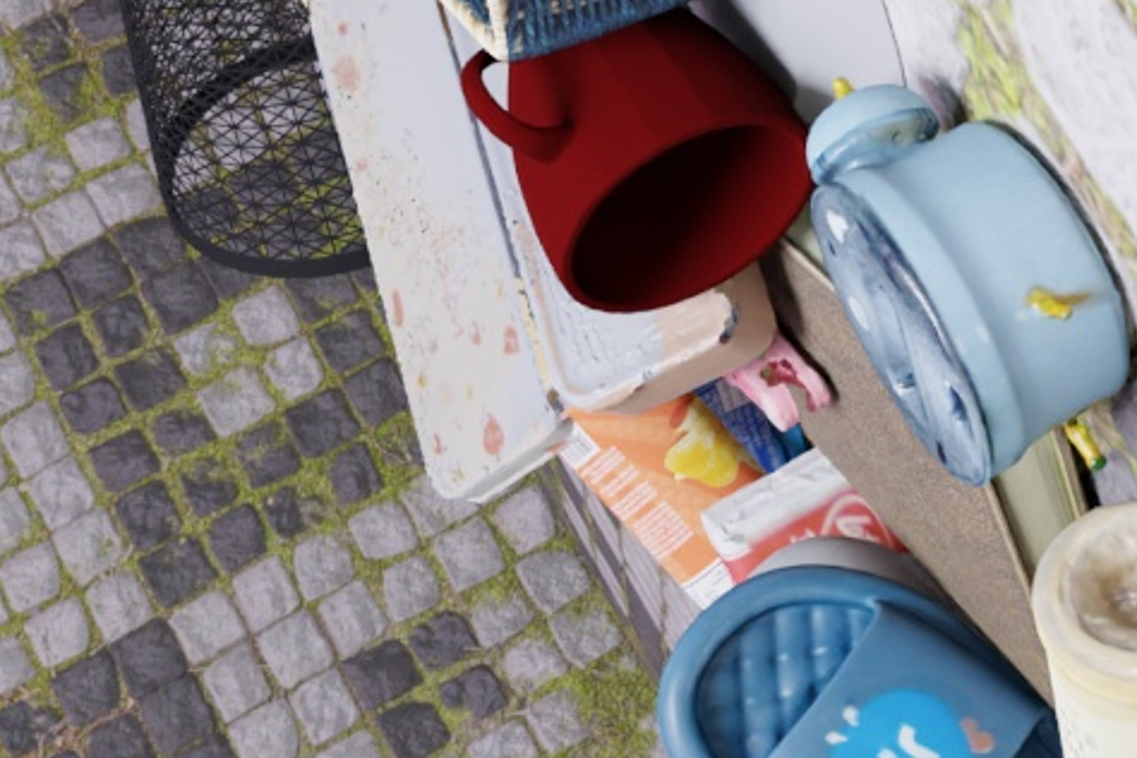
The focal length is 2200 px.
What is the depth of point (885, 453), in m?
0.738
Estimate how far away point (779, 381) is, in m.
0.744
